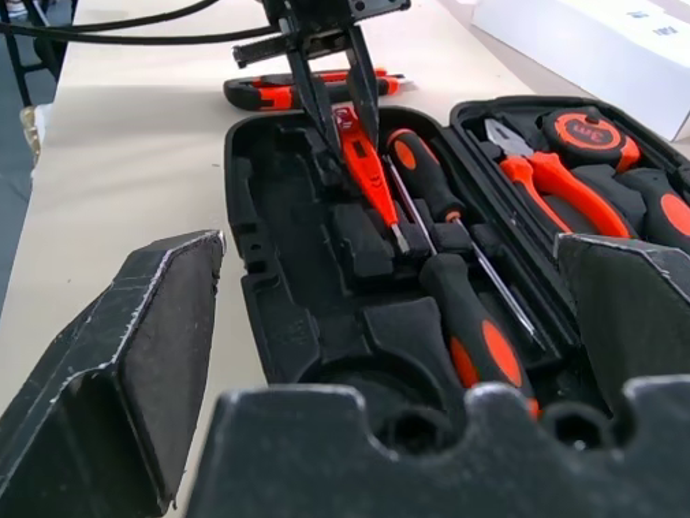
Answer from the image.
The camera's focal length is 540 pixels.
<question>depth of the spot at 211,274
I need it in cm.</question>
<answer>Approximately 9.8 cm.</answer>
<question>Depth of the spot at 127,498 from the viewer (cm)?</question>
<answer>I'd estimate 6.8 cm.</answer>
<question>Which of the spot at 41,219 and the spot at 507,295 is the camera farther from?</question>
<answer>The spot at 41,219 sits farther back.</answer>
<question>I'm checking: the spot at 687,245 further than 10 cm from the camera? (Y/N)</question>
<answer>Y</answer>
